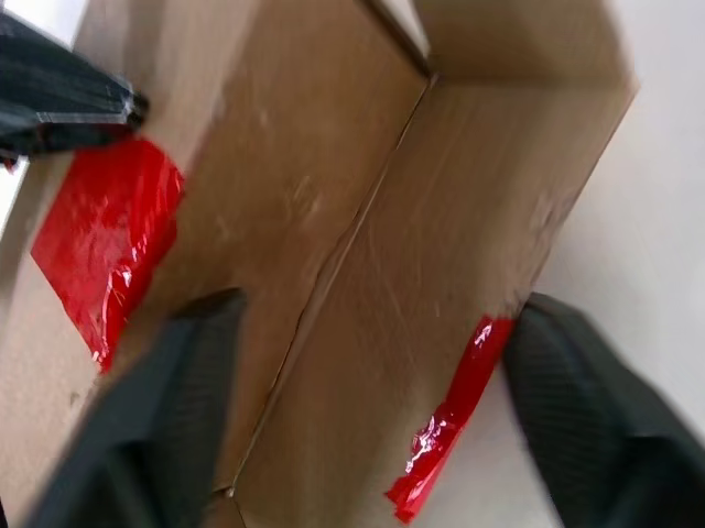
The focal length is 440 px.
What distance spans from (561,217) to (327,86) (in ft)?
0.185

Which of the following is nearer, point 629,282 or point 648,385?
point 648,385

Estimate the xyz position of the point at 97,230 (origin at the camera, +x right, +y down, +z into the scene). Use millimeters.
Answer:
(-54, -6, 94)

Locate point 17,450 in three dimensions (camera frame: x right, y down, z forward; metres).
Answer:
(-0.082, 0.048, 0.107)

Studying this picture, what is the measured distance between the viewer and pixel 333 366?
112 mm

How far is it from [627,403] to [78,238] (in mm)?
113

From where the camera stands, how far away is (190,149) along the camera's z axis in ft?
0.263

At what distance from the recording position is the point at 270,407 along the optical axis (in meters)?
0.126

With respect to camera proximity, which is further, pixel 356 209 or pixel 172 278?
pixel 356 209

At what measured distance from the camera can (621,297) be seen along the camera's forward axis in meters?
0.093

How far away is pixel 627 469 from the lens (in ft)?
0.203

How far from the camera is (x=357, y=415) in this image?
10.1 centimetres

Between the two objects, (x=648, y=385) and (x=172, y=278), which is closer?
(x=648, y=385)

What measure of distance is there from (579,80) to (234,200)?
73 mm

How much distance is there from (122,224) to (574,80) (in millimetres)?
94

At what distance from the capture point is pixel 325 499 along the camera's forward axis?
0.104 m

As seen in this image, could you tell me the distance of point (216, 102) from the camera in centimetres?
7.9

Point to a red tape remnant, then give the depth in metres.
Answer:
(446, 430), 0.085 metres
